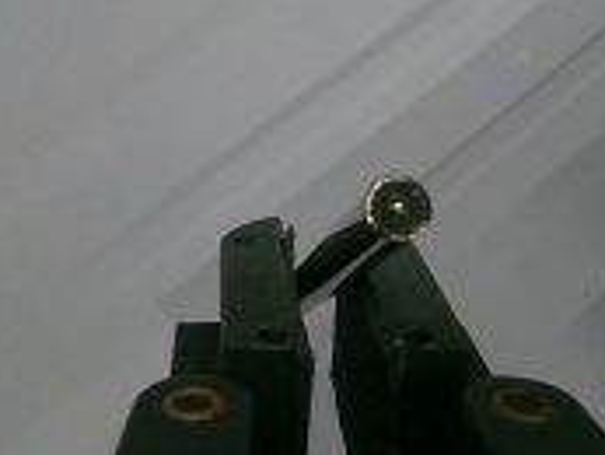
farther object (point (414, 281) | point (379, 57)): point (379, 57)
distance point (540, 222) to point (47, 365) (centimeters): 11.6
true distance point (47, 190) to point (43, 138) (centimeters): 1.4
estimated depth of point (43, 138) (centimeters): 17.6
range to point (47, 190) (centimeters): 17.1
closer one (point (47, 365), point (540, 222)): point (47, 365)
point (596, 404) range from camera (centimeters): 16.8
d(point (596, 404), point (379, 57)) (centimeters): 9.5
